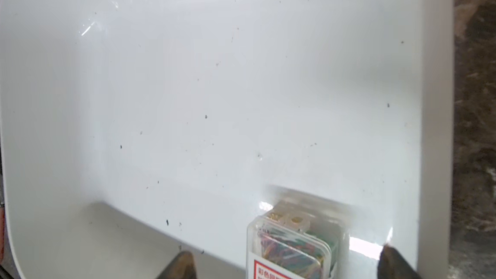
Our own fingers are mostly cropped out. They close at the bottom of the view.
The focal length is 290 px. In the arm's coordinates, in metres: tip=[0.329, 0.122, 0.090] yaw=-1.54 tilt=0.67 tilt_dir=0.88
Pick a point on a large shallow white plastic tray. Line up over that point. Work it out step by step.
Large shallow white plastic tray: at (225, 40)
Where the gripper would land: (359, 196)
Error right in the picture: about -0.093 m
Error up in the picture: about 0.086 m
Picture right, in the arm's axes = (cos(yaw), sin(yaw)) = (cos(-1.54), sin(-1.54)) = (0.031, -1.000)
Picture up, in the arm's axes = (-sin(yaw), cos(yaw)) = (1.000, 0.031)
Move = error right * picture right + error up * picture up = -0.093 * (0.031, -1.000) + 0.086 * (1.000, 0.031) = (0.083, 0.096) m
Goal = tip + move = (0.329, 0.122) + (0.083, 0.096) = (0.412, 0.218) m
Distance to move = sqrt(0.083^2 + 0.096^2) = 0.127 m
Lined up to begin with (within 0.02 m)? 0.127 >= 0.02, so no
